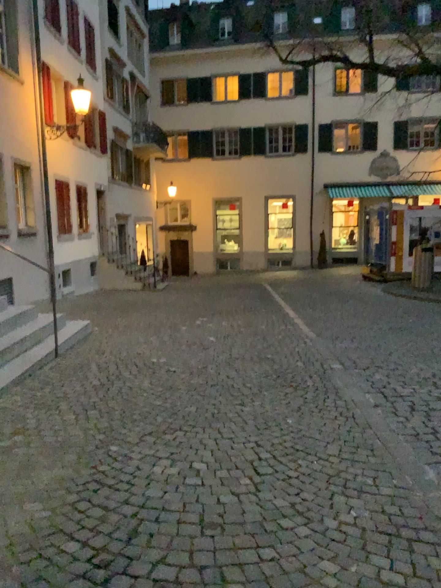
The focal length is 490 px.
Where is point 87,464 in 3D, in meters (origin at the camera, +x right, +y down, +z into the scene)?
(-0.83, 1.10, 3.06)

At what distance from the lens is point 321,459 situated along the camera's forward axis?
3279mm

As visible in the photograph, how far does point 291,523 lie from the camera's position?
8.22ft

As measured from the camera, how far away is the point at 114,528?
2.38 metres

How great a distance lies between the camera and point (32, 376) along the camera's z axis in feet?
15.9

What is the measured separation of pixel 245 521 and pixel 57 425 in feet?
5.98

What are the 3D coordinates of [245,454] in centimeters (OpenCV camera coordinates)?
(18, 113, 329)

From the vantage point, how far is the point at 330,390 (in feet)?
15.5

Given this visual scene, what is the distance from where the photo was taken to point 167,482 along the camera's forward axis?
2.86m

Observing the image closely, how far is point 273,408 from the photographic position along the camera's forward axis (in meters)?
4.22

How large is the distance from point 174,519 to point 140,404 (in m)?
1.83

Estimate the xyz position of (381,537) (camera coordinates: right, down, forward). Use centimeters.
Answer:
(81, 125, 244)

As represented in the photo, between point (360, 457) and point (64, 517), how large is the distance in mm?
1953

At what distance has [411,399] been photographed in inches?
174

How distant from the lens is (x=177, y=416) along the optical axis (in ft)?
13.1
